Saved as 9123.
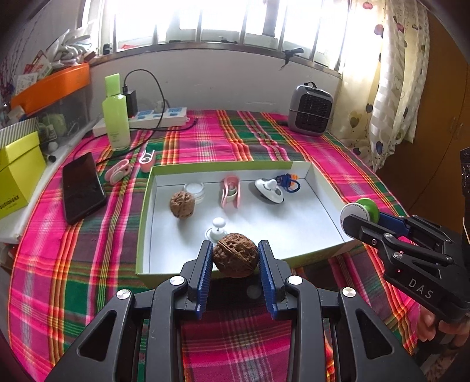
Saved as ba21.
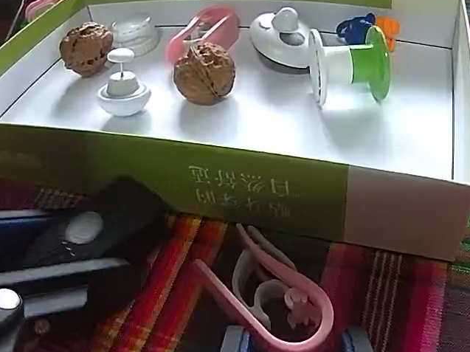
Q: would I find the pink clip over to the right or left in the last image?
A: right
